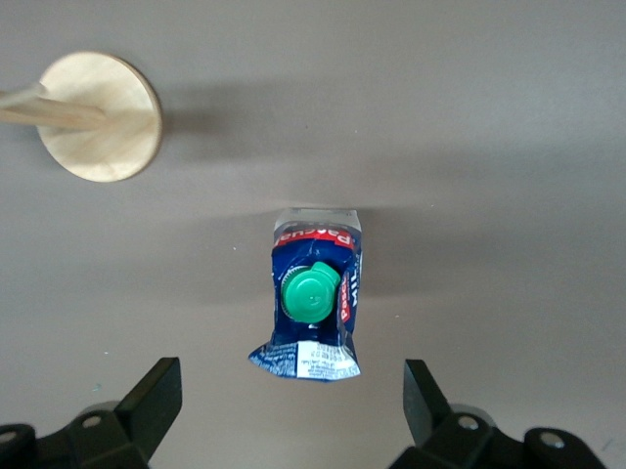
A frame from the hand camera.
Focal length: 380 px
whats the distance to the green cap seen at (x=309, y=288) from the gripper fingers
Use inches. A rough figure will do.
2 inches.
